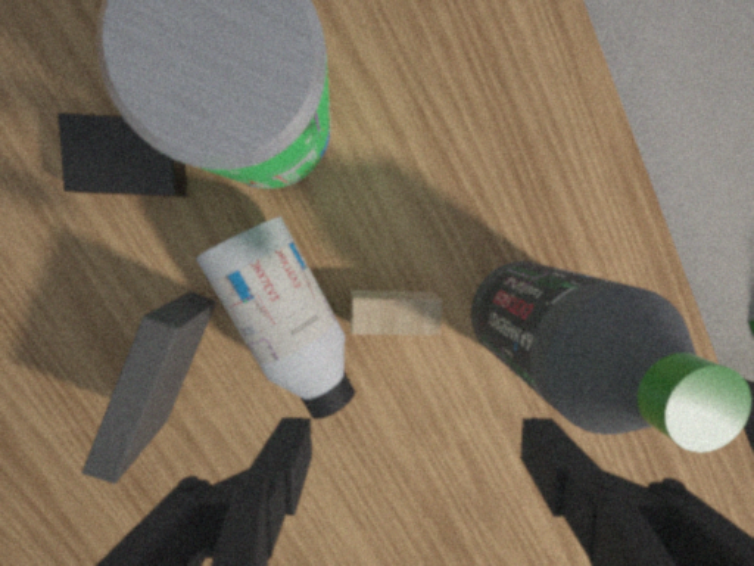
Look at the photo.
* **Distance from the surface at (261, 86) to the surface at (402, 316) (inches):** 6 inches
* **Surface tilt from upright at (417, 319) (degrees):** 90 deg
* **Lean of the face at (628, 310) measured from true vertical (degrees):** 36 deg
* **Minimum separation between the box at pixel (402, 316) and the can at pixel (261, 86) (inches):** 3 inches
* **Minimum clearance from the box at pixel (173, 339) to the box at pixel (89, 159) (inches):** 2 inches
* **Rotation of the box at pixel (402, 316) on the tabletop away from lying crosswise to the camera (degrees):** 3 deg
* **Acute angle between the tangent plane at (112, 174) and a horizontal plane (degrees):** 0 deg
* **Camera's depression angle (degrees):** 79 deg
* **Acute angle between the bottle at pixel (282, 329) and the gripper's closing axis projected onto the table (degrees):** 64 deg
